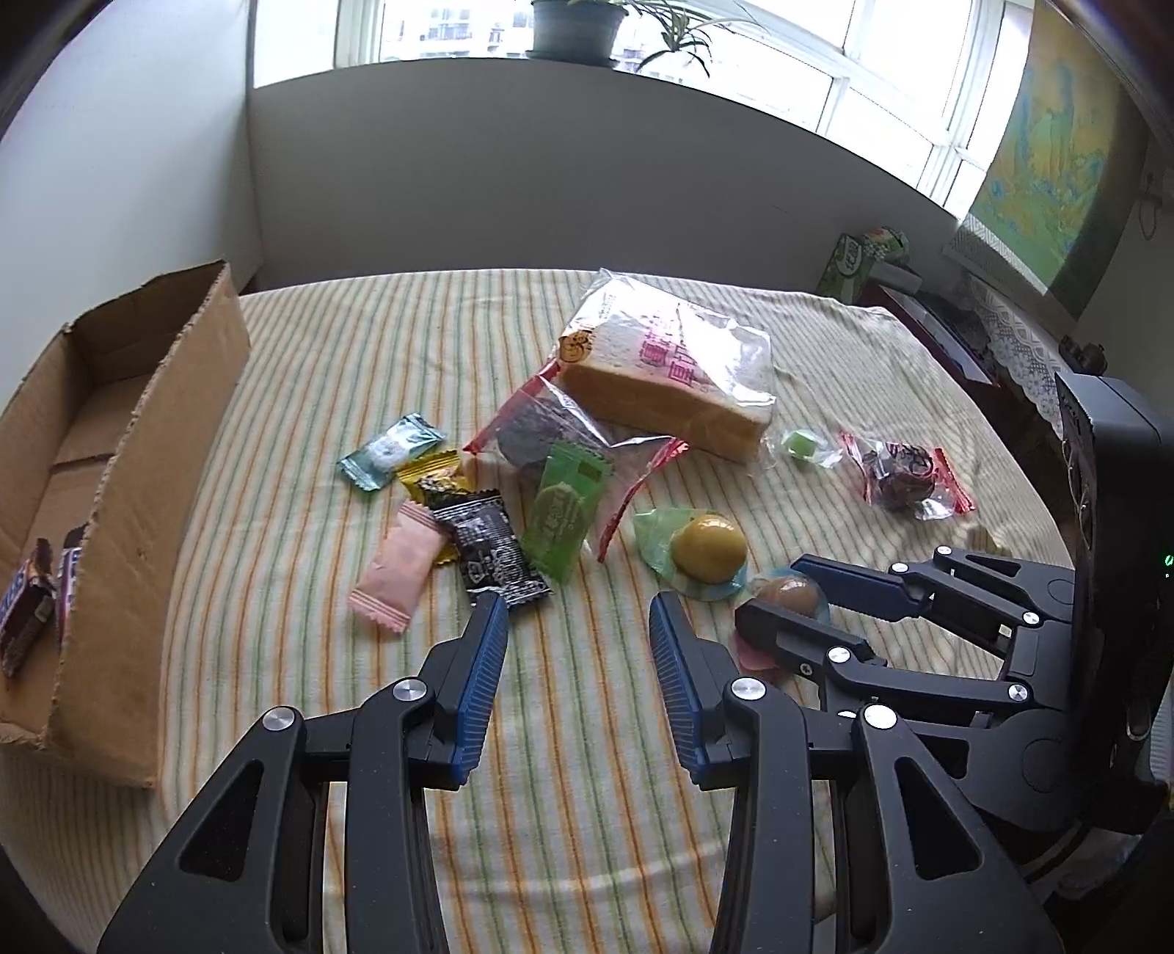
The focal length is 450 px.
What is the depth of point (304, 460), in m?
0.17
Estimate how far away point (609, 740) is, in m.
0.13
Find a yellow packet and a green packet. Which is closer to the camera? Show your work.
Yellow packet: at (434, 475), depth ~ 17.2 cm
Green packet: at (577, 475), depth ~ 15.1 cm
Comparison: 15.1 < 17.2
Closer to the camera: green packet
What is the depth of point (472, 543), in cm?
15.3
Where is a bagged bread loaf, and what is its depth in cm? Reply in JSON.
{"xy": [646, 359], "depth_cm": 19.7}
